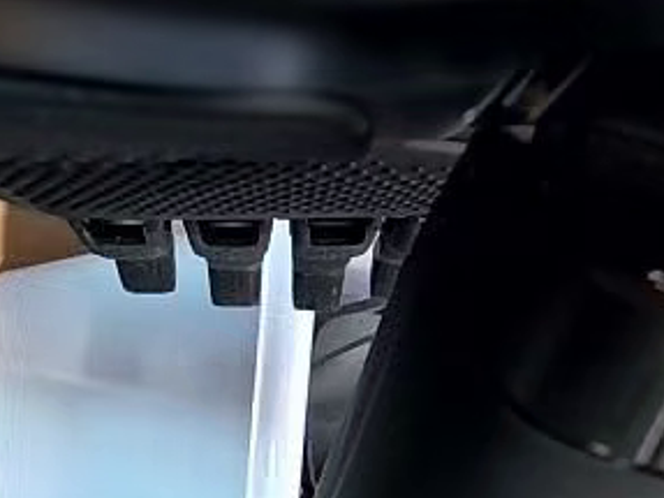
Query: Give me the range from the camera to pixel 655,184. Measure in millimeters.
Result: 64 mm
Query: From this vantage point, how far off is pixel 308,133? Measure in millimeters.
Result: 69 mm
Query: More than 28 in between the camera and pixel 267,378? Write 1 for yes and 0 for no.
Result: 0
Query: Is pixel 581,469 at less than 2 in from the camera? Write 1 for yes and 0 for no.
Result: 0
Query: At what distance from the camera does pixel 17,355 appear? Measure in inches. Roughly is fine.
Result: 20 in
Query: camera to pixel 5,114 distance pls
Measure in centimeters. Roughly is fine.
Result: 7 cm
